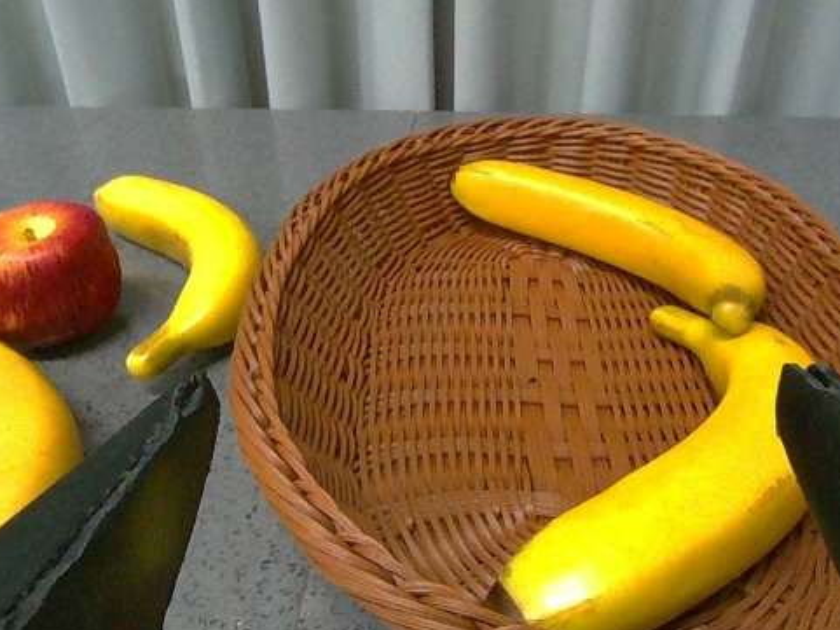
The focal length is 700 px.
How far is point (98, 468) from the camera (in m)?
0.076
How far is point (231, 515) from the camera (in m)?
0.264
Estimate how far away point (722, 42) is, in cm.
58.9
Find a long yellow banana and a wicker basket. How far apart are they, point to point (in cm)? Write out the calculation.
Long yellow banana: pixel (622, 229), depth ≈ 35.6 cm
Wicker basket: pixel (447, 377), depth ≈ 31.0 cm
Difference in the image plane ≈ 11.3 cm
Depth difference = 35.6 - 31.0 = 4.6 cm
Straight-line distance = √(difference in the image plane² + depth difference²) = √(11.3² + 4.6²) = 12.2 cm
